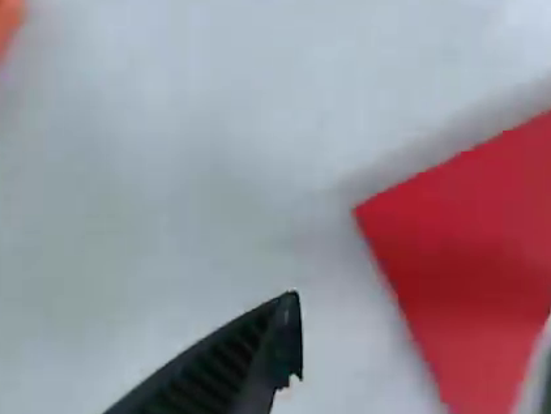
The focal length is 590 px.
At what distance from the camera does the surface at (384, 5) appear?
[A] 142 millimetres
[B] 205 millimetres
[A]
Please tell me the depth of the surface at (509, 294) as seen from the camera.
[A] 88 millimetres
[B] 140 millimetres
[B]
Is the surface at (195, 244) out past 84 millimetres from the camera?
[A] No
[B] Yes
[B]
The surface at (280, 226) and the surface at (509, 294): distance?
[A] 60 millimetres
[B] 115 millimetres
[A]
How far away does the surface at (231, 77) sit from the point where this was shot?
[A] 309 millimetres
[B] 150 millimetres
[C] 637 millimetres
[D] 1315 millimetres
[B]
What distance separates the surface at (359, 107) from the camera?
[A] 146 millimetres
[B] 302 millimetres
[A]
